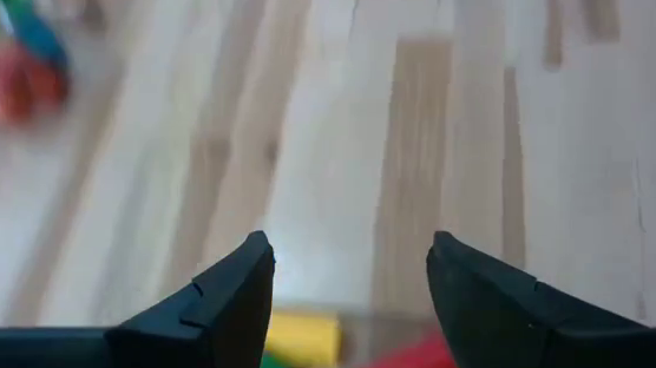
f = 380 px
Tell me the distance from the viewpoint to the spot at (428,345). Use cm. 23.7 centimetres.
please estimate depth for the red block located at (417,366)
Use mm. 231 millimetres.
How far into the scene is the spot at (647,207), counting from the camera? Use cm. 27.0 centimetres.
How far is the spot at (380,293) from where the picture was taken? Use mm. 273 millimetres.
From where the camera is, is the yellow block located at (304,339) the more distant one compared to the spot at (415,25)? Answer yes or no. No.
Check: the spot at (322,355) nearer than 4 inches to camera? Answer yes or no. No.
